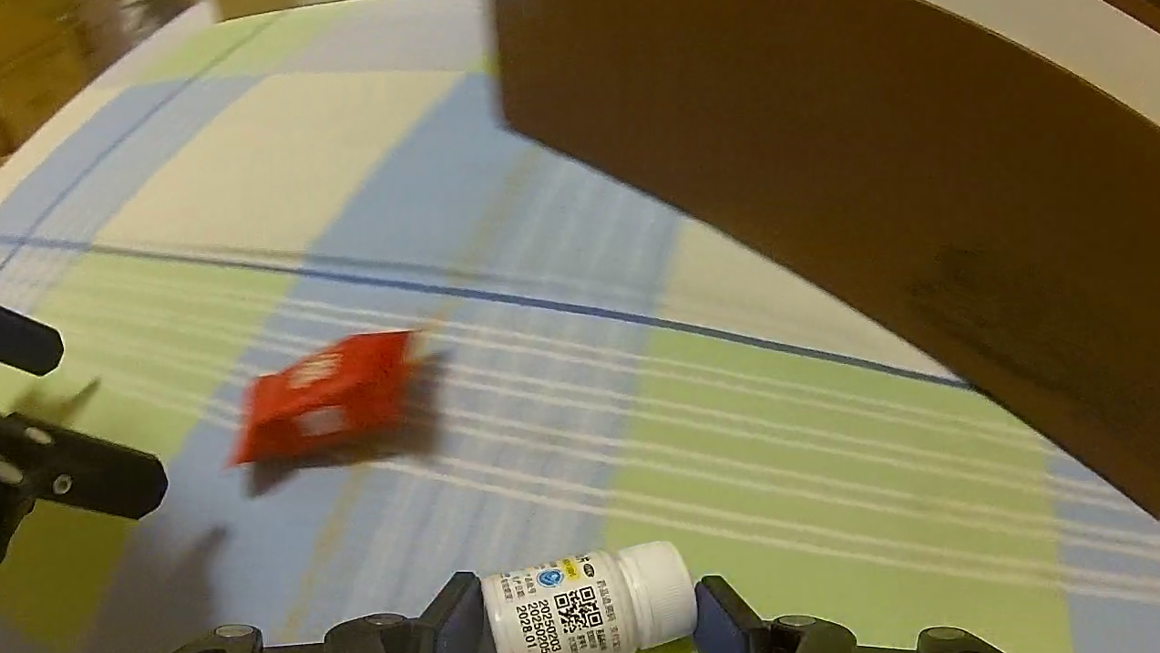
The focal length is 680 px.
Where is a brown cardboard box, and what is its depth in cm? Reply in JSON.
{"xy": [957, 181], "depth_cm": 17.4}
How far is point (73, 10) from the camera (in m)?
0.695
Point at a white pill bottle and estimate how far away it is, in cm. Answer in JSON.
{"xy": [578, 614], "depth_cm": 13.2}
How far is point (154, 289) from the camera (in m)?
0.251
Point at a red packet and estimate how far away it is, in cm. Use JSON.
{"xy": [344, 391], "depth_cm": 18.4}
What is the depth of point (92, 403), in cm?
21.5
